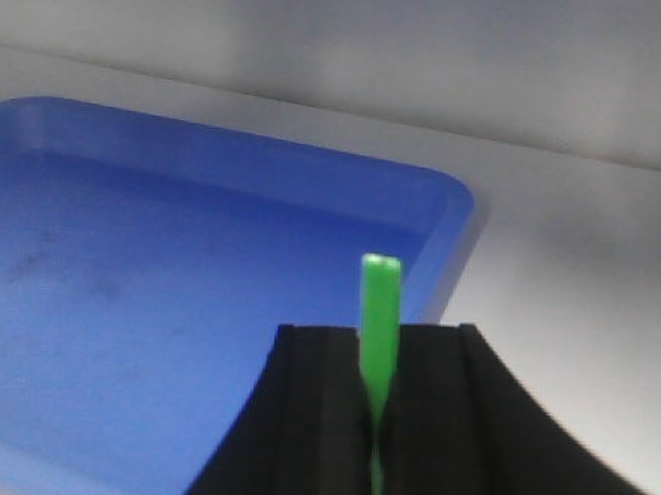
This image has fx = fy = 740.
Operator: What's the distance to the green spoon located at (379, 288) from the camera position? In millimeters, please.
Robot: approx. 98 mm
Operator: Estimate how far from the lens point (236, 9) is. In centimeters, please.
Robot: approx. 58.2 cm
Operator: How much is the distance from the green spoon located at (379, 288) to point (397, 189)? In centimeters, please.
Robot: approx. 32.2 cm
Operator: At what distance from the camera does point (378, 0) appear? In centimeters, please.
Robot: approx. 52.9 cm
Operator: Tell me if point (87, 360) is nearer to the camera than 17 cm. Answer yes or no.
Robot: no
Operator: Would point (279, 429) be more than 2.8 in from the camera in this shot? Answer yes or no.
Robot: yes
